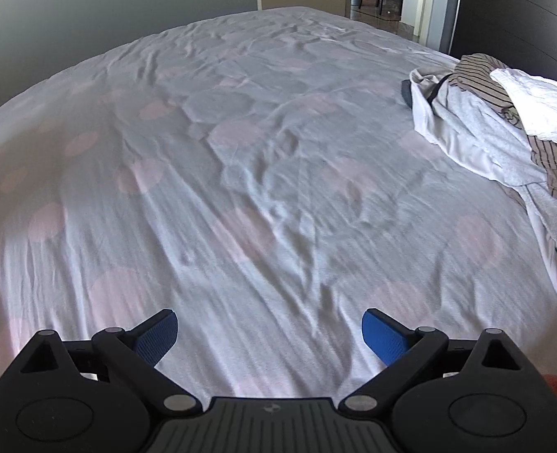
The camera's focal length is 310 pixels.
What depth does the camera see pixel (87, 151) at?
(a) 79.1 cm
(b) 23.3 cm
(c) 145.6 cm
(d) 42.9 cm

d

Depth estimate for pixel (447, 380), please.
(a) 1.8 cm
(b) 4.1 cm
(c) 6.2 cm
(d) 2.8 cm

c

Estimate depth: pixel (350, 132).
(a) 191.4 cm
(b) 91.2 cm
(c) 43.4 cm

c

